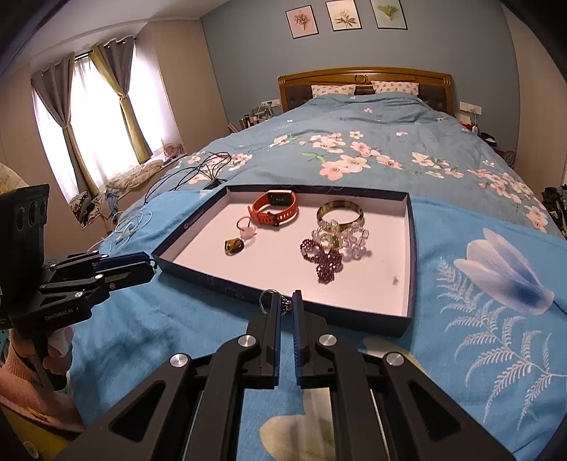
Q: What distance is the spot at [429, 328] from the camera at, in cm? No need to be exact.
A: 14
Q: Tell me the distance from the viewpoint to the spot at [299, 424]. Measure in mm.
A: 114
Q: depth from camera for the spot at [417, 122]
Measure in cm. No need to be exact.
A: 110
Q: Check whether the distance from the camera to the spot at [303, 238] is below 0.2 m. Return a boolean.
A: False
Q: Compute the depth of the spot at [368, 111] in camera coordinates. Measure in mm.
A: 1314
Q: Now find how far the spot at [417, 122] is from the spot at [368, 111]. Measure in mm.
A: 386
